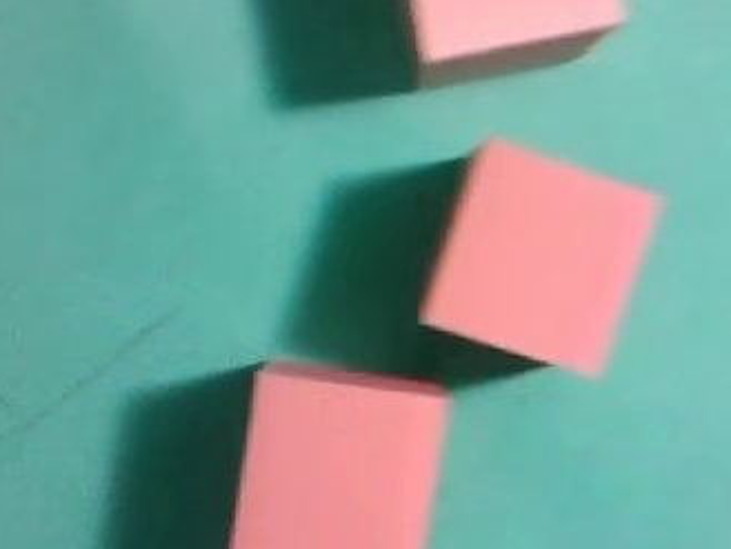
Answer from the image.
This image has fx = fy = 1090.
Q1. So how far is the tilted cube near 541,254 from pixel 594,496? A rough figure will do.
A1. 6 centimeters.

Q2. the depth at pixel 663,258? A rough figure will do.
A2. 20 centimeters.

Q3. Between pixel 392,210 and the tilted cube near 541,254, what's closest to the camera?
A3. The tilted cube near 541,254.

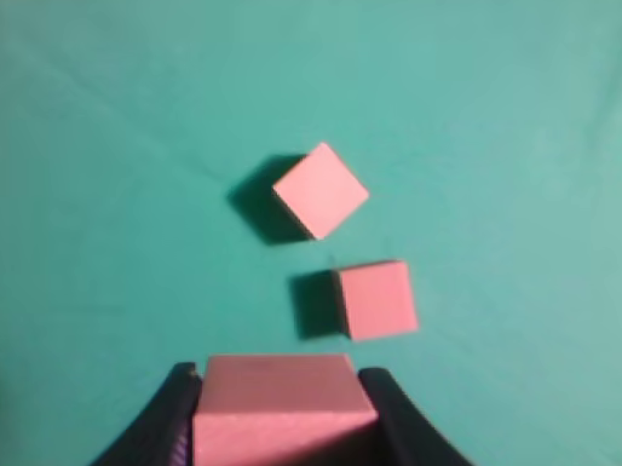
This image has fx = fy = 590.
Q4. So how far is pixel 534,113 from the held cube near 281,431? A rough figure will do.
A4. 26 centimeters.

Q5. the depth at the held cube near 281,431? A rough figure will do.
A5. 9 centimeters.

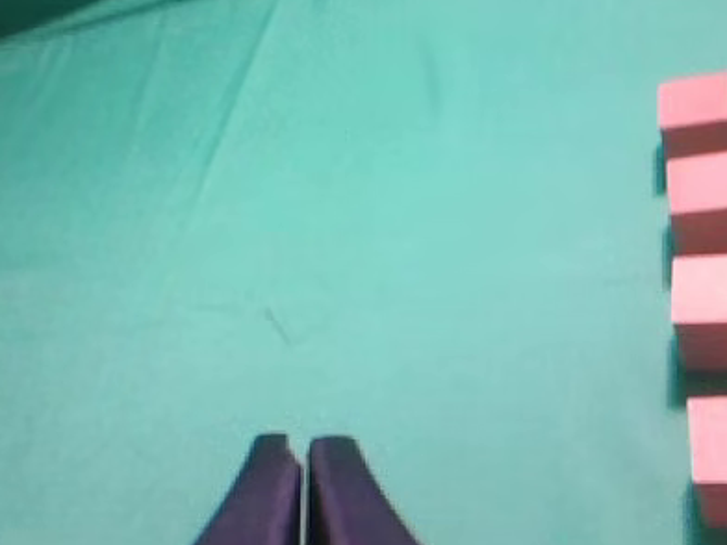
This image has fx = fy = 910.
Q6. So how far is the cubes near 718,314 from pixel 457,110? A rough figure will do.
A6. 21 centimeters.

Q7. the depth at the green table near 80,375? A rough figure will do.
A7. 46 centimeters.

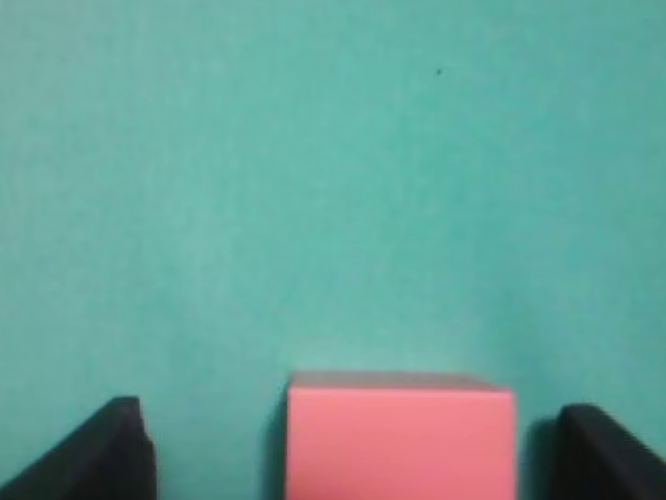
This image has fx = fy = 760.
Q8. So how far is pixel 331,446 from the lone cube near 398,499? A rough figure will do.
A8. 1 centimeter.

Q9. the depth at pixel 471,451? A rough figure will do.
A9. 10 centimeters.

